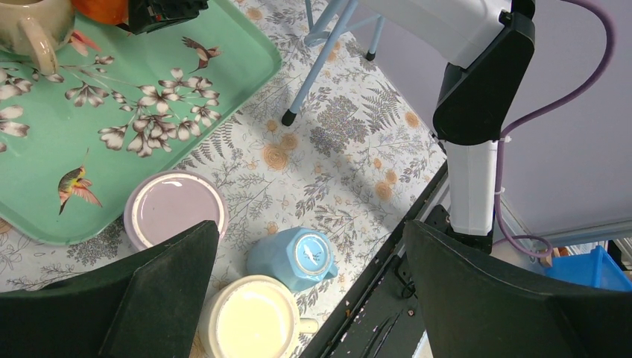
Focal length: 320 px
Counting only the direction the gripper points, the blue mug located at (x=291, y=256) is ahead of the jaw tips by 8.4 centimetres.
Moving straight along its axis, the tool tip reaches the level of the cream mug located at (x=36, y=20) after 25.8 centimetres.
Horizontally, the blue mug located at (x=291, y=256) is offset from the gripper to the left.
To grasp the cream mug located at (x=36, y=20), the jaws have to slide left.
